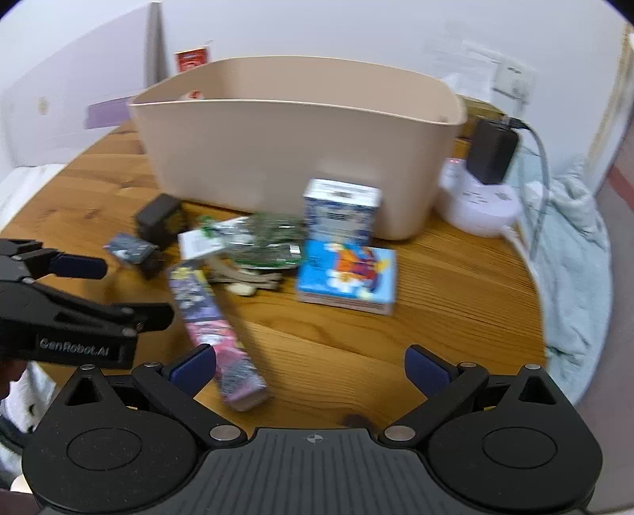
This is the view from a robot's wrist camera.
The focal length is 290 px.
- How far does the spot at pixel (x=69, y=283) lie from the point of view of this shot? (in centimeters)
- 21.9 cm
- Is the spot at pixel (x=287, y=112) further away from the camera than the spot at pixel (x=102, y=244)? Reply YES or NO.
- NO
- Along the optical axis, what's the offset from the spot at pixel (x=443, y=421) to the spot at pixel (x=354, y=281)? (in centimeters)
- 14.2 cm
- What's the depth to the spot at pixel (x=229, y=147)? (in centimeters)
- 20.6 cm
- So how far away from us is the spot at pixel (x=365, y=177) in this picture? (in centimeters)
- 20.0 cm
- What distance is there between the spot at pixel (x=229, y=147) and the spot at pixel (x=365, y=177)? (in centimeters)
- 10.6 cm
